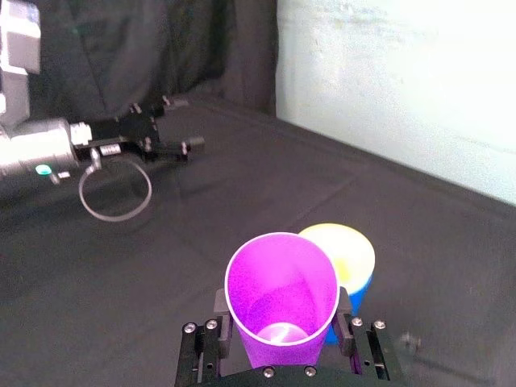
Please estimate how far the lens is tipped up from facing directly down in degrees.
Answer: 54
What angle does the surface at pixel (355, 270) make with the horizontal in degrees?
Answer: 7
